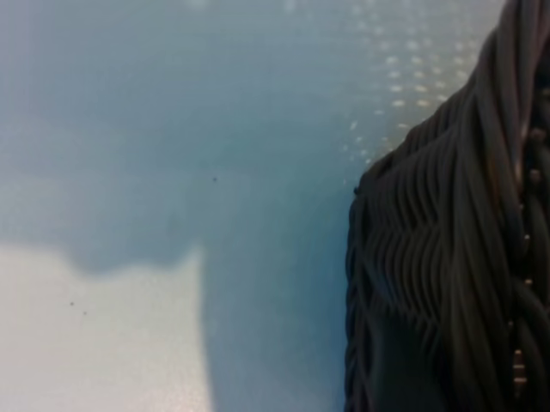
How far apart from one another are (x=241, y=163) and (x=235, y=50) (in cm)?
3.5

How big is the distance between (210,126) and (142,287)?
2.13 inches

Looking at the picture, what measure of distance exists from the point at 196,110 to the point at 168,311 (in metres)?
0.06

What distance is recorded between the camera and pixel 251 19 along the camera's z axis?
13.9cm

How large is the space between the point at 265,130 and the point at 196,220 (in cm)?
3.7

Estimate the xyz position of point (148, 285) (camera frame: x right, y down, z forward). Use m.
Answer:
(-0.041, 0.028, 0.137)

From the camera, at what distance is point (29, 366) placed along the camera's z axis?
0.13 meters

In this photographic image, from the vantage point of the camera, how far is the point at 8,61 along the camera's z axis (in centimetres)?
11.5

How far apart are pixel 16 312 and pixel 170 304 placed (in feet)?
0.14

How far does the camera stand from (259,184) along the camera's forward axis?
14.6 cm

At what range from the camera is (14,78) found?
0.12 meters

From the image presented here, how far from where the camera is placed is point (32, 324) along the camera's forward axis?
0.13 metres

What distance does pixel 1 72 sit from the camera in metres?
0.12

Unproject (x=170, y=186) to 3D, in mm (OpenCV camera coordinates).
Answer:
(-33, -2, 135)

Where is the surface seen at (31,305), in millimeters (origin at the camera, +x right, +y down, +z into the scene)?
(-70, 31, 126)

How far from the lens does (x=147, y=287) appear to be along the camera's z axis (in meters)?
0.14

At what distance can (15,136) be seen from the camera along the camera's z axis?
0.390 ft
